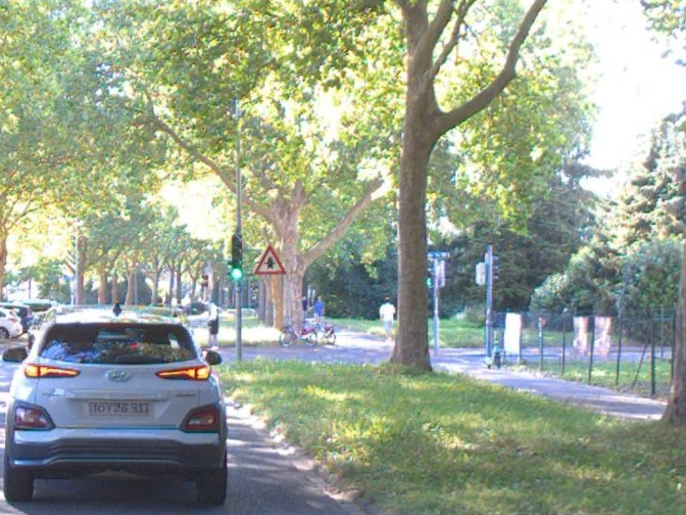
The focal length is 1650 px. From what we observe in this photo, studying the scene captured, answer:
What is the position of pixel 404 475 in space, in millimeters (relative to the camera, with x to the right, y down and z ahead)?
(515, 1761, 14108)

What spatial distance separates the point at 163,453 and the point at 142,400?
430 mm

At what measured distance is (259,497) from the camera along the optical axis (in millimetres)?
13980

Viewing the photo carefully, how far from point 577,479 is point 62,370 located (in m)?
4.00

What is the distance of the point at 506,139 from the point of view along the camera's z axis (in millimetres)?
38307

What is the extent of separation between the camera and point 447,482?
13.5 m

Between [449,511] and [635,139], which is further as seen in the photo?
[635,139]

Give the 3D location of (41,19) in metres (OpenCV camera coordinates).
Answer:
(-7.23, -5.46, 39.34)

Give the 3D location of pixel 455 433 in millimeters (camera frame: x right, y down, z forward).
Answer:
(1200, 1811, 18055)

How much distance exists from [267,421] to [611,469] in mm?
8502

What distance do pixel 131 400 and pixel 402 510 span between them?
2.22 metres

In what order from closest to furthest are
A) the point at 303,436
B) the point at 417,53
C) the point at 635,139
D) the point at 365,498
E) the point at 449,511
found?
1. the point at 449,511
2. the point at 365,498
3. the point at 303,436
4. the point at 417,53
5. the point at 635,139

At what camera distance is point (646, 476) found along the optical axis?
13772 mm

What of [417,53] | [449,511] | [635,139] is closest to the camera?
[449,511]

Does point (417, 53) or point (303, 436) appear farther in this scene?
point (417, 53)

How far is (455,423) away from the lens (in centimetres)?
1982

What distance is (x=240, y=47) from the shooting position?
36.0m

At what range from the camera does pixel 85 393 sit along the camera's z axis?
12590 mm

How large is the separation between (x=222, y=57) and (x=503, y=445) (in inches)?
759

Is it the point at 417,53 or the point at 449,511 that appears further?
the point at 417,53

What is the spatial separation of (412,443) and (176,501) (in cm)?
410

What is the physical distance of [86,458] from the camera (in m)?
12.5

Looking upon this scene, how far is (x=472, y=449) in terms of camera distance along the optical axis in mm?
16085
